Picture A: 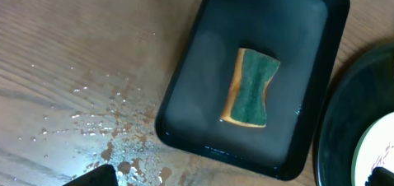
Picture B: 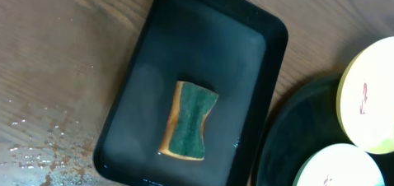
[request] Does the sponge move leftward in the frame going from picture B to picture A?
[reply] no
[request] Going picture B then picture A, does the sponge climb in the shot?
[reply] yes
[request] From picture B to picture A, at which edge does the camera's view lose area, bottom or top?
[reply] top
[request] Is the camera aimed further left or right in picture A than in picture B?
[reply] left
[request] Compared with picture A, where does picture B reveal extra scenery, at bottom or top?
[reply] top
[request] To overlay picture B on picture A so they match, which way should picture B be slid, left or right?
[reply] right
